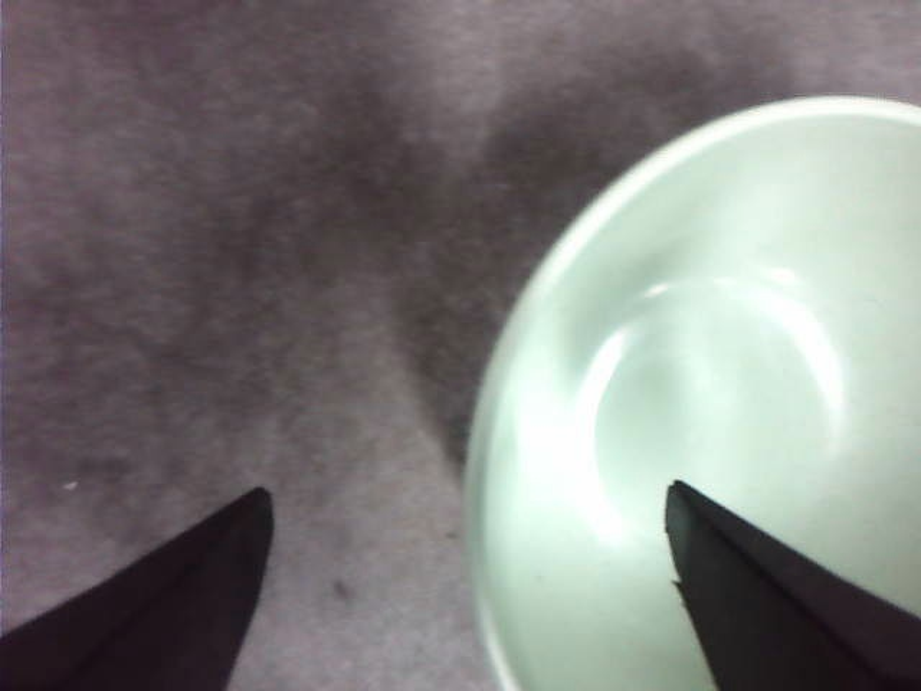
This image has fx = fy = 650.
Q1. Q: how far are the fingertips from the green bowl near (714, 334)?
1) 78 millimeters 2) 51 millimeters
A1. 1

